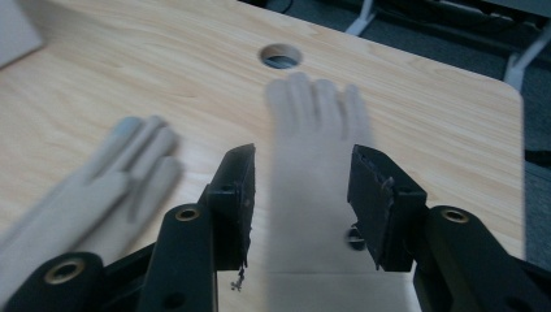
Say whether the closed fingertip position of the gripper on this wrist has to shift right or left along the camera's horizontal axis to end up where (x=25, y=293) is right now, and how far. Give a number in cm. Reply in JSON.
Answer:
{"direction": "left", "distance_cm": 5.2}

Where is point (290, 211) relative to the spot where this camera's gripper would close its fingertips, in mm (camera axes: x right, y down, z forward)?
(2, 31, 81)

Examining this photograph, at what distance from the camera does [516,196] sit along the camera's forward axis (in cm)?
22.2

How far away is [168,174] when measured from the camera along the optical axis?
216mm

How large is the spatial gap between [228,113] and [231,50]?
0.103m

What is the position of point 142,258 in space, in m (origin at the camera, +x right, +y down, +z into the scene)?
(-0.030, 0.023, 0.064)

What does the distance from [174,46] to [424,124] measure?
0.282 m

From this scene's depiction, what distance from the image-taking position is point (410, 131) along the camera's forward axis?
0.852 ft

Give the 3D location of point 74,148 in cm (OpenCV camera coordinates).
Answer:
(-16.7, -0.6, 23.4)

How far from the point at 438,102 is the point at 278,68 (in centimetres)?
16.9

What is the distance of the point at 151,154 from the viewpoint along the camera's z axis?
0.219 meters

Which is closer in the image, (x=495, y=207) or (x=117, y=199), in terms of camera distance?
(x=117, y=199)

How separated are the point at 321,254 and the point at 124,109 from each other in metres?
0.218

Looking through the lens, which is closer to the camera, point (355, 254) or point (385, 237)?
point (385, 237)

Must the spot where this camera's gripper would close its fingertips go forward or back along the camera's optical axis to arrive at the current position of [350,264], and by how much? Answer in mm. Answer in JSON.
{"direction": "forward", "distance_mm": 60}

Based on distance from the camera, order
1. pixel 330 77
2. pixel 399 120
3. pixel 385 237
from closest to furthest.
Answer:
pixel 385 237, pixel 399 120, pixel 330 77

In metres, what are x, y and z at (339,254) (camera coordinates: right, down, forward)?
(0.040, 0.061, 0.176)

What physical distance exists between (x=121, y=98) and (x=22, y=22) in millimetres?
139

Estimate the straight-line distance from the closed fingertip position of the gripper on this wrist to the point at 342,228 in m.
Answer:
0.091

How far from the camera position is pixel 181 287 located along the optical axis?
4.8 centimetres

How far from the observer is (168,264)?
53 millimetres

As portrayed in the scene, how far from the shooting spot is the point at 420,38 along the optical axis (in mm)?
1454

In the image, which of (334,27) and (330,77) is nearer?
(330,77)

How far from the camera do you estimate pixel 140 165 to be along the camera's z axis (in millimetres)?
212

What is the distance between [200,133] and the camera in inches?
9.81

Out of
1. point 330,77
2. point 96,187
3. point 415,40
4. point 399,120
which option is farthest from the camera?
point 415,40

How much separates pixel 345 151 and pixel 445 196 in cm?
8.6
